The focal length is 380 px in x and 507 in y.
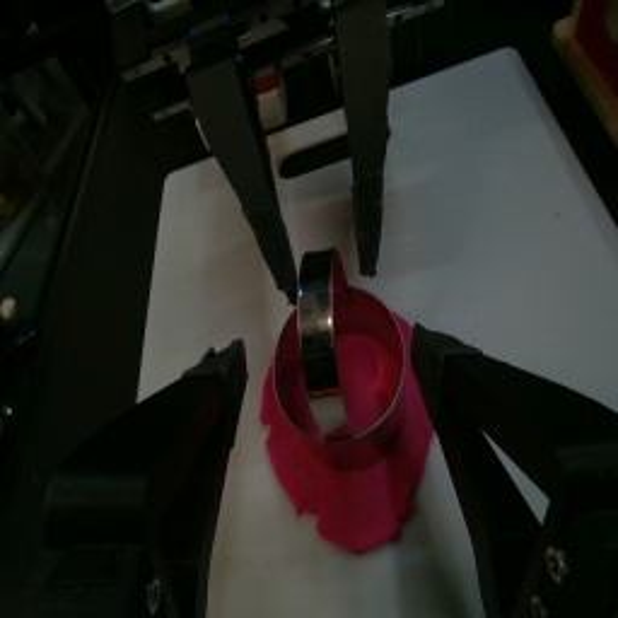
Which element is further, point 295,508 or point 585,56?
point 585,56

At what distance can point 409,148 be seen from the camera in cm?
25.5

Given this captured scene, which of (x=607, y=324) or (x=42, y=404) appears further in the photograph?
(x=42, y=404)

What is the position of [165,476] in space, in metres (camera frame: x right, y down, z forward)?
(-0.030, 0.026, 0.079)

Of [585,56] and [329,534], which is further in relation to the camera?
[585,56]

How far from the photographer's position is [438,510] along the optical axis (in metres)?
0.158

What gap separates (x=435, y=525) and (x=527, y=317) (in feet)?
0.289

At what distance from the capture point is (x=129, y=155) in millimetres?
351

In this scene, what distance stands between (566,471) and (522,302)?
13.3 centimetres

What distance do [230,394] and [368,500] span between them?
0.076 meters

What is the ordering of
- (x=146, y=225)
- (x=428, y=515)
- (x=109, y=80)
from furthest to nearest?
(x=109, y=80) > (x=146, y=225) > (x=428, y=515)

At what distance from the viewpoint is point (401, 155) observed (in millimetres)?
253

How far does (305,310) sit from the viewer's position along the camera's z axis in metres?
0.133

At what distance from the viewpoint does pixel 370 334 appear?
0.190 m

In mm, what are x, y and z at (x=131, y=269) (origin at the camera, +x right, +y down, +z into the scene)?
(-131, -23, 280)

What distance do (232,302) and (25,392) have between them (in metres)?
0.154

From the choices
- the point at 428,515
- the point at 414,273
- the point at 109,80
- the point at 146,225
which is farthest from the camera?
the point at 109,80

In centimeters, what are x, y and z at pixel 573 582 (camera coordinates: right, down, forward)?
(4.9, 3.8, 6.9)

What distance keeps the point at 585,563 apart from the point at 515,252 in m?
0.157

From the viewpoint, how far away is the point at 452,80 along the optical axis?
0.272 meters

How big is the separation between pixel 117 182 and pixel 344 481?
0.952 feet

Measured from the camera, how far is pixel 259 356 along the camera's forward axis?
21.6 centimetres

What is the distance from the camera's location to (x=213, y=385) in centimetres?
10.9
